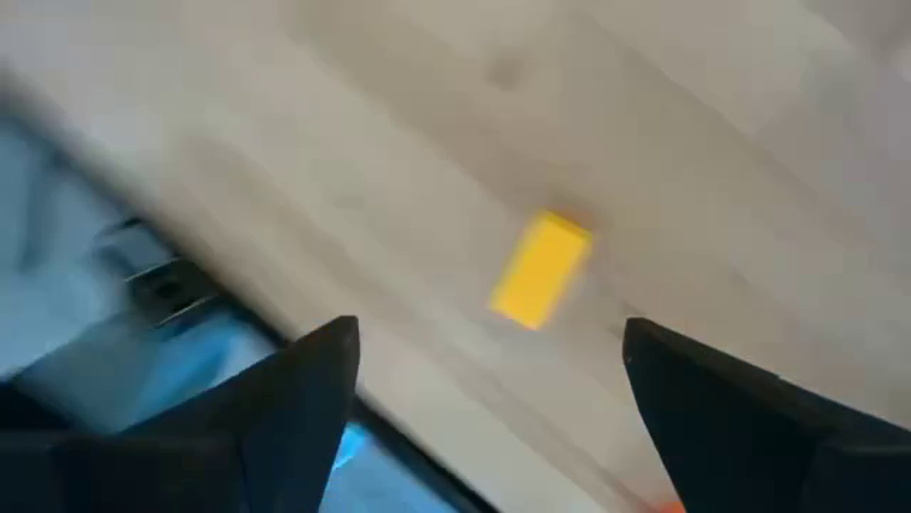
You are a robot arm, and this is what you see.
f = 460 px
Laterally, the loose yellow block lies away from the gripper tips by 3.5 centimeters right.
